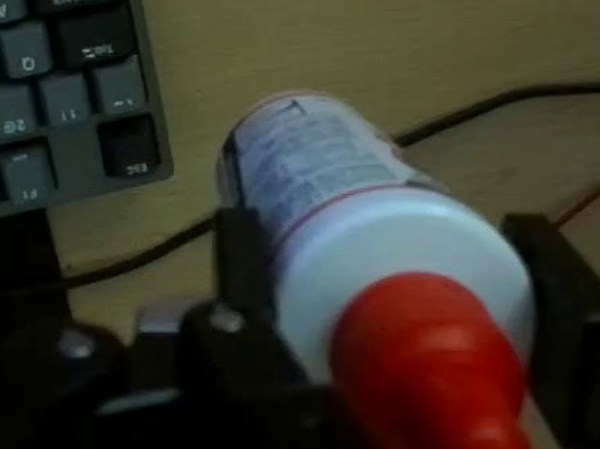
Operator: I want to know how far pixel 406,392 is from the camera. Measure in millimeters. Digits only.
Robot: 141
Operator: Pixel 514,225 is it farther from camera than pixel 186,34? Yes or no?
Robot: No
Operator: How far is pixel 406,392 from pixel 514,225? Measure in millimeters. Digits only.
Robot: 42
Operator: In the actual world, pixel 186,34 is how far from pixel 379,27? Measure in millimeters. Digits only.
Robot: 79
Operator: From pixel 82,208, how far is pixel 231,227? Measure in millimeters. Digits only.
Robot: 253
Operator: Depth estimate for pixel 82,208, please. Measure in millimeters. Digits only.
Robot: 398
